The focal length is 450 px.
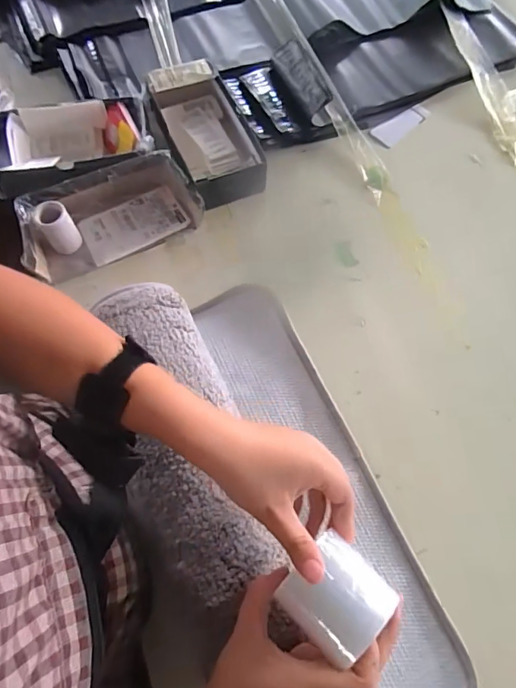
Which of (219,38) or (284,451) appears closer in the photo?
(284,451)

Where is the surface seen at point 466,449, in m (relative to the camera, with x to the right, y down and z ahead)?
(0.241, 0.122, 0.517)

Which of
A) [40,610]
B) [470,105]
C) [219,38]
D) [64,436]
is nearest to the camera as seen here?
[40,610]

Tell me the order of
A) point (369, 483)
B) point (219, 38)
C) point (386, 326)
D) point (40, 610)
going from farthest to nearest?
point (219, 38), point (386, 326), point (369, 483), point (40, 610)

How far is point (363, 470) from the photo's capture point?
0.501 m

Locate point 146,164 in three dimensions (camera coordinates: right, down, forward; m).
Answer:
(-0.154, -0.247, 0.619)

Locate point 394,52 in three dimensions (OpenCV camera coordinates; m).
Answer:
(0.238, -0.508, 0.773)

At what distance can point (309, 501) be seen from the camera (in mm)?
364

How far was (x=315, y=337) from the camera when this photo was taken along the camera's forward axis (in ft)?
1.868

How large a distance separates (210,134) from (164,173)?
9.6cm

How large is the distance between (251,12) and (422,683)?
0.990m

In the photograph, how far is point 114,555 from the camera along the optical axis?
15.23 inches

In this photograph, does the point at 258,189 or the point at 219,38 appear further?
the point at 219,38

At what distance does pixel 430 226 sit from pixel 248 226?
259 millimetres

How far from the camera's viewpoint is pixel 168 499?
398 millimetres

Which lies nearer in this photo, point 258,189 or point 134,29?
point 258,189

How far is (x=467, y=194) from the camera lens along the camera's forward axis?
65.9 centimetres

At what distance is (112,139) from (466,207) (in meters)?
0.532

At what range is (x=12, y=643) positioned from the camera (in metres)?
0.241

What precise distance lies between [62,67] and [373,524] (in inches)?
32.35

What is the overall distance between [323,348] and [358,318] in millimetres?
65

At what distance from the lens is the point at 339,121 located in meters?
0.696

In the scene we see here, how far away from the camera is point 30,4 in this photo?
2.508ft
